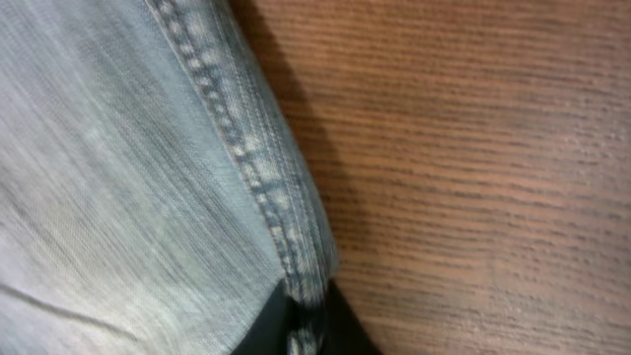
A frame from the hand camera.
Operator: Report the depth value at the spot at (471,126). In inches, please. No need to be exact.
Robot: 3 in
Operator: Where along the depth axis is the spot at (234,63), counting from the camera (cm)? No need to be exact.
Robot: 8 cm
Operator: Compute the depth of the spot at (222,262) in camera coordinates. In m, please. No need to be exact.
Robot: 0.10 m
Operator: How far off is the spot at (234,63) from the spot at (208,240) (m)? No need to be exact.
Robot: 0.05 m
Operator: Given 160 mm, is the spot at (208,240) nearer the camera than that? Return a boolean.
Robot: true
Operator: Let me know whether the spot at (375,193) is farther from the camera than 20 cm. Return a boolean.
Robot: false
